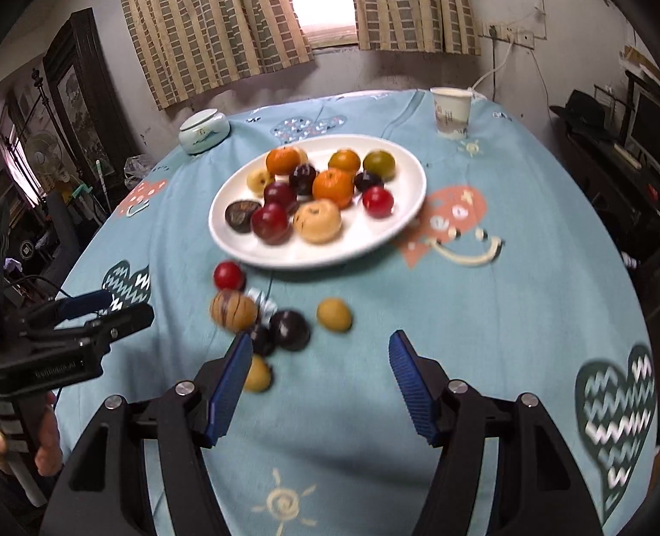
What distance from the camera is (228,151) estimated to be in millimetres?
502

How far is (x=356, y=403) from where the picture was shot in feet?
0.540

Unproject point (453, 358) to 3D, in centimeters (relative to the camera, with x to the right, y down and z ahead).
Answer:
(9.1, 6.5, 16.9)

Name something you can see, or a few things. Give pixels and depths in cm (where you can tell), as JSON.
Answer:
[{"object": "red round fruit", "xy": [229, 275], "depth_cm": 23.7}, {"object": "dark purple plum", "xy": [289, 330], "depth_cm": 19.4}, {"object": "striped tan fruit", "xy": [234, 310], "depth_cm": 19.5}, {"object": "yellow-brown fruit", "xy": [334, 315], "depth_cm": 19.3}, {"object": "small yellow fruit", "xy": [259, 374], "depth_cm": 17.2}, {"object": "oval white plate", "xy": [239, 245]}]

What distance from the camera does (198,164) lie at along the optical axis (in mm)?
494

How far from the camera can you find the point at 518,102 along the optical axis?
76.8 centimetres

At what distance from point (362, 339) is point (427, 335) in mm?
50

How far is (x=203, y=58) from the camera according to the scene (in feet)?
2.763

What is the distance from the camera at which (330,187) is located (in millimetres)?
269

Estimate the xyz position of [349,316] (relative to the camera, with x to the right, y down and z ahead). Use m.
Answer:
(0.015, 0.037, 0.198)

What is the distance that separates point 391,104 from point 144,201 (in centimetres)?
58.9

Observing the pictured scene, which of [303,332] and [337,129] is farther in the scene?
[337,129]

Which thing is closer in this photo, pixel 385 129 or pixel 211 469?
pixel 211 469

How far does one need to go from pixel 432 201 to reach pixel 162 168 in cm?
63.5

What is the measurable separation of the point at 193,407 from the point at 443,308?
0.614ft

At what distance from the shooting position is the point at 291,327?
0.195 meters

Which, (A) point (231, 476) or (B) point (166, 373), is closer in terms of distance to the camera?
(A) point (231, 476)

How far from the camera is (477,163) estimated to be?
311 mm
